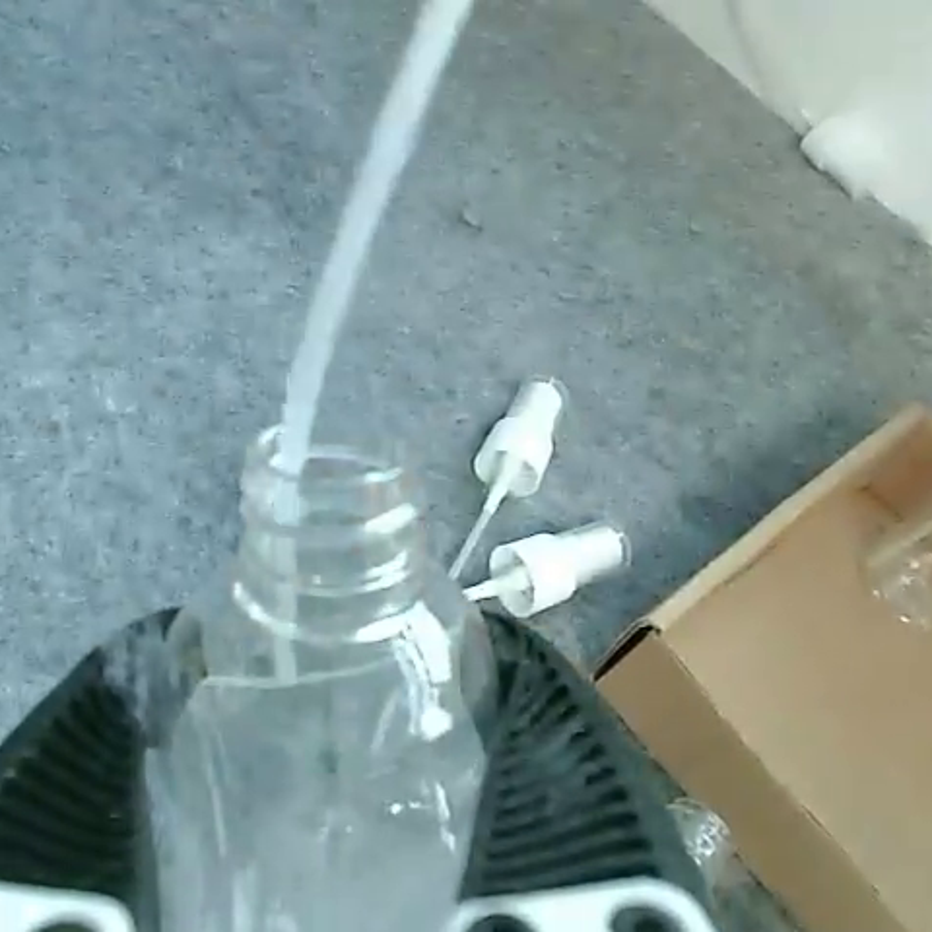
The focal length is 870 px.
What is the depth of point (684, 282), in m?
0.380
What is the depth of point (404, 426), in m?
0.309
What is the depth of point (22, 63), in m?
0.385
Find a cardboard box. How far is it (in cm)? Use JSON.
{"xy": [798, 709], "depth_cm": 27.2}
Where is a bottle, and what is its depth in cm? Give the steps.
Pixel: (317, 777)
Endpoints: (195, 676), (482, 726)
Span in pixels = √((482 - 195)² + (726 - 676)²) = 291 px
Real span ≈ 3.5 cm
Distance = focal length × real span / span in pixels = 870 × 3.5 / 291 = 10.5 cm
